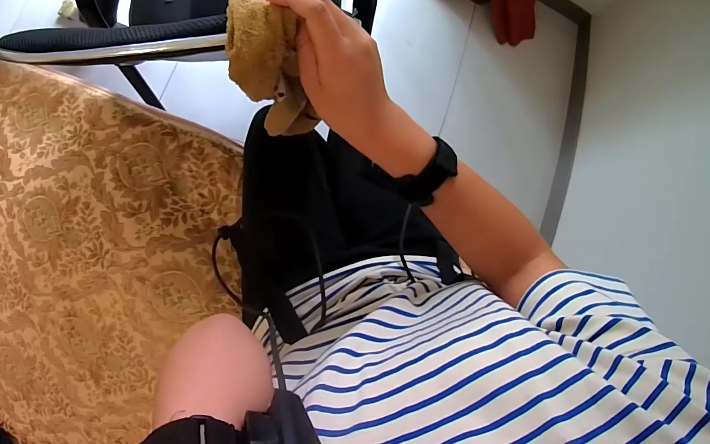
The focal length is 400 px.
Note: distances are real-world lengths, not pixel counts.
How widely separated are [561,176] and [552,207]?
9.9 centimetres

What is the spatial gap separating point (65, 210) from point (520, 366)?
0.718 m

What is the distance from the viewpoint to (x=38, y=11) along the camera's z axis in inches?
36.59

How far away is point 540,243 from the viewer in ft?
1.144

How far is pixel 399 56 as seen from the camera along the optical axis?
111.4cm

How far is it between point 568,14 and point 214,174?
1.287m

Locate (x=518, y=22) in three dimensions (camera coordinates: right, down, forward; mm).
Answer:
(542, -603, 1061)

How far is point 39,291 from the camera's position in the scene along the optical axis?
56.5 cm

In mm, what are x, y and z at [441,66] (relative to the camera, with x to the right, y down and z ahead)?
(273, -455, 1104)

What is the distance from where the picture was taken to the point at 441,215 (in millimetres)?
349

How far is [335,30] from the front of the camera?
256 mm

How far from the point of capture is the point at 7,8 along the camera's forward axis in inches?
36.21

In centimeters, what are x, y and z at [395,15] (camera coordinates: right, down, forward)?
(14.8, -63.6, 111.9)

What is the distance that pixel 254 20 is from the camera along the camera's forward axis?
25.8 centimetres

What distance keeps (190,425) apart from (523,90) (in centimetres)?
124.6

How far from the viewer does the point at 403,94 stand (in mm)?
1115
